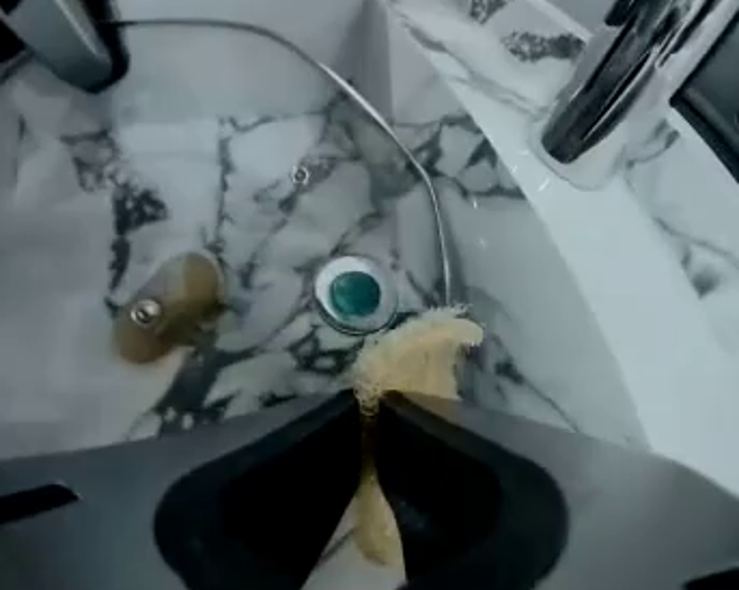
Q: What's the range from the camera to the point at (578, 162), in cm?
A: 12.0 cm
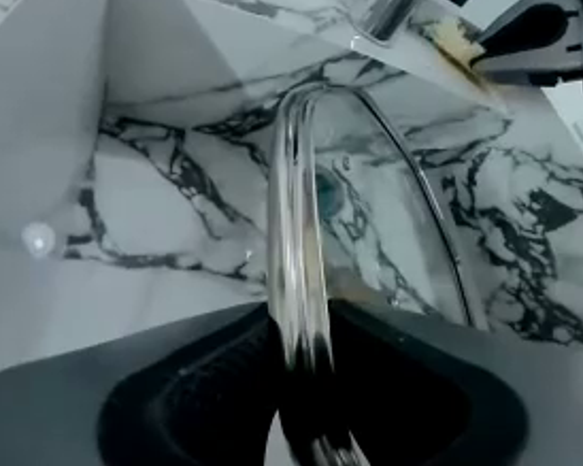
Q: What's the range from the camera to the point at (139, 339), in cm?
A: 8.2 cm
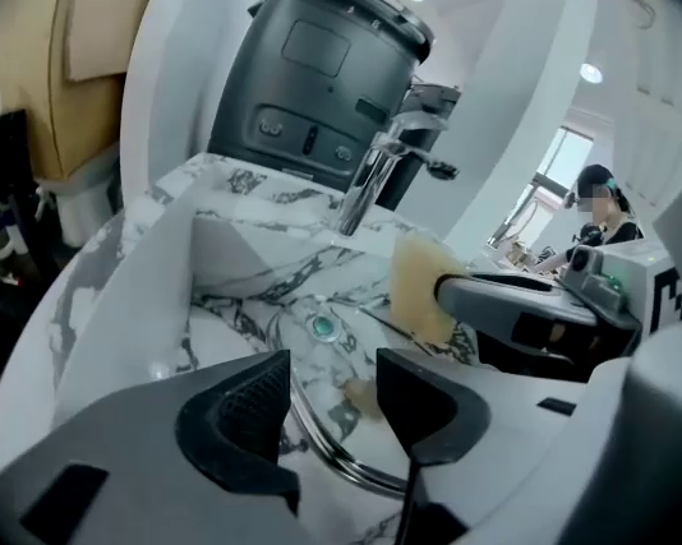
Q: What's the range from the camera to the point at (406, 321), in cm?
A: 15.2 cm
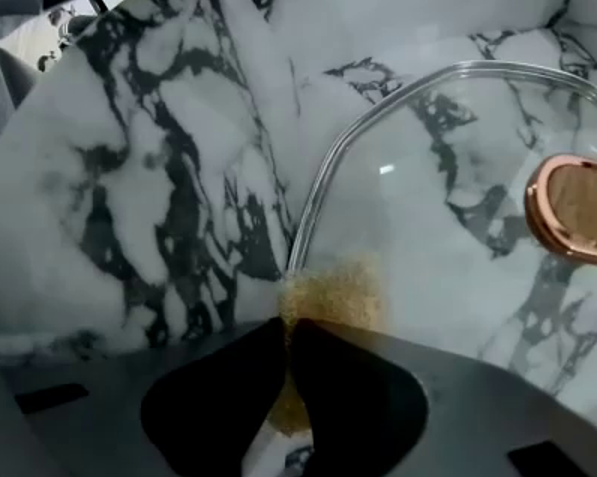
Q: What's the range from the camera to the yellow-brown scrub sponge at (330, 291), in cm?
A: 12.8 cm
